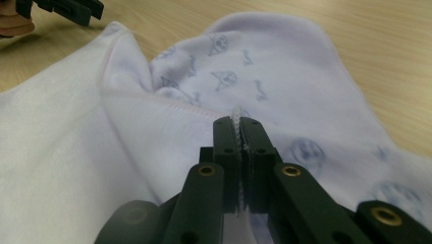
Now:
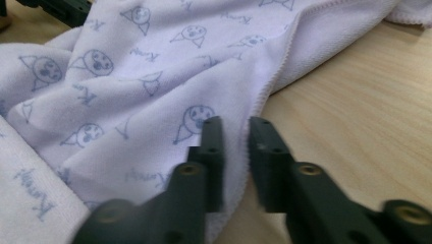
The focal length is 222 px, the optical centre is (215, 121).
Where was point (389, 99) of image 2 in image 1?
[385, 112]
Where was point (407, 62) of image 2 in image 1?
[395, 87]
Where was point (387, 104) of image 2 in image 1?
[383, 116]
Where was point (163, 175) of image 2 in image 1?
hidden
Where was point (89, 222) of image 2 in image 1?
on the gripper
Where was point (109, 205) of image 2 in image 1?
on the gripper
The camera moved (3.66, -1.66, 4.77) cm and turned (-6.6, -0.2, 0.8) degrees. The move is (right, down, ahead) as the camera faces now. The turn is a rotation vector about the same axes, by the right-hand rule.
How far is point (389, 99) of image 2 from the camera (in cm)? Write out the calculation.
Match in image 1: (385, 112)
Lens distortion: small
Without the rotation = (385, 112) rotated by (6.6, 0.2, -0.8) degrees = (388, 84)
Parallax in y = 84 - 99 = -15 px
Pixels from centre = 84 - 121 = -37 px
Depth = (focal length * move down - pixels from centre * move ahead) / parallax = (222 * (-1.66) - (-37) * 4.77) / (-15) = (-368.52 - (-176.49)) / (-15) = -192.03 / (-15) = 12.8 cm
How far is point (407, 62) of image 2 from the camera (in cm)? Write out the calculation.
Match in image 1: (395, 87)
Lens distortion: small
Without the rotation = (395, 87) rotated by (6.6, 0.2, -0.8) degrees = (400, 57)
Parallax in x = 400 - 407 = -7 px, too small to triangulate
Estimated depth ~ 14.4 cm
